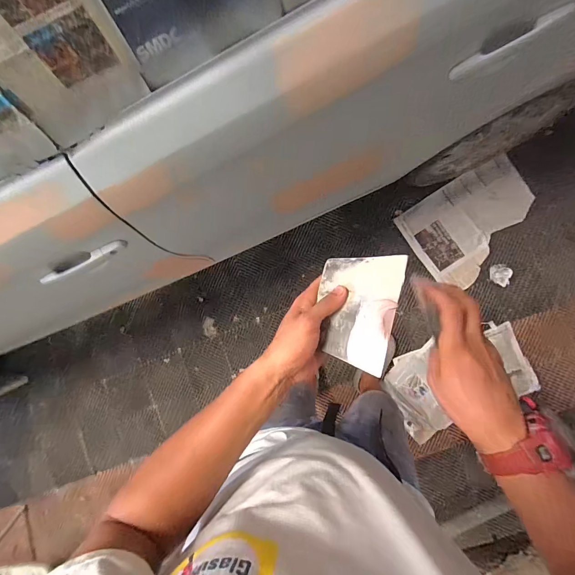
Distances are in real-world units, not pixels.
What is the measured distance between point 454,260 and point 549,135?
578mm

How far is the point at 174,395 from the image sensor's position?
1450 mm

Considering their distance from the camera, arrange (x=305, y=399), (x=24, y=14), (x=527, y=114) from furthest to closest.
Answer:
(x=527, y=114) → (x=305, y=399) → (x=24, y=14)

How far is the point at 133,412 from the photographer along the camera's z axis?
1476 mm

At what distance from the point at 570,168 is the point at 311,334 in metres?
1.475

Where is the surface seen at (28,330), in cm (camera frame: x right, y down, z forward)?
(-107.7, 18.1, 130.0)

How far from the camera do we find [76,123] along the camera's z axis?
1.436 feet

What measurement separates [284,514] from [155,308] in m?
1.287

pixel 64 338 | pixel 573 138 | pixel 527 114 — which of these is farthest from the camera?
pixel 64 338

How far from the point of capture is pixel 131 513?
12.75 inches

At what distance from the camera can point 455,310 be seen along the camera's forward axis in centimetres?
33.8

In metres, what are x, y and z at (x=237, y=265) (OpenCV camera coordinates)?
(-0.225, -0.099, 1.401)

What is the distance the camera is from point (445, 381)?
0.342 metres

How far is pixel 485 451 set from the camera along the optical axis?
0.318m

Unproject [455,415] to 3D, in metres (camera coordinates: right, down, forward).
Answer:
(0.181, 0.138, 0.337)

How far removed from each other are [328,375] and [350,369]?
98 mm

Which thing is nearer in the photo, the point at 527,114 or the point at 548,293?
the point at 527,114

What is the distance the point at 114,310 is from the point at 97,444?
63.1cm

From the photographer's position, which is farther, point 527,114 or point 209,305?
point 209,305

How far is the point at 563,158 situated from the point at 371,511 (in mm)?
1534

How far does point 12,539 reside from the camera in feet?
4.624

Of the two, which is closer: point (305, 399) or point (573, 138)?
point (305, 399)

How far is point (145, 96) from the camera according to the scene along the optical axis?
0.448 meters
